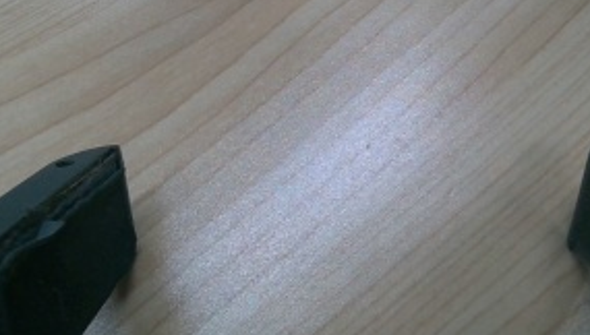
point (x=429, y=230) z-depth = 97 mm
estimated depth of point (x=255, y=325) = 91 mm
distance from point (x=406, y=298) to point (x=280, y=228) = 31 mm
